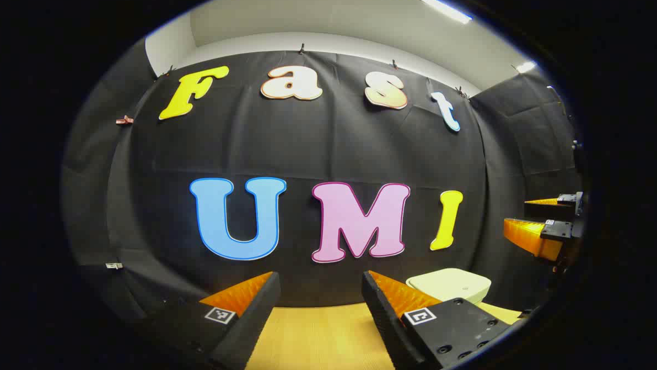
Given the point at (268, 243) and the point at (360, 297), return the one farther from the camera.
The farther one is the point at (360, 297).
Compute the norm of the vector from the point at (354, 307) to the point at (360, 297). I need it in inches.
Looks like 3.1in.
Checking: how far is the point at (268, 243) from the point at (319, 130)? I need it in inches.
17.4in or so.
Please determine how far apart the point at (389, 135) and the point at (254, 92) are. I need it in inches.
It comes to 21.4in.
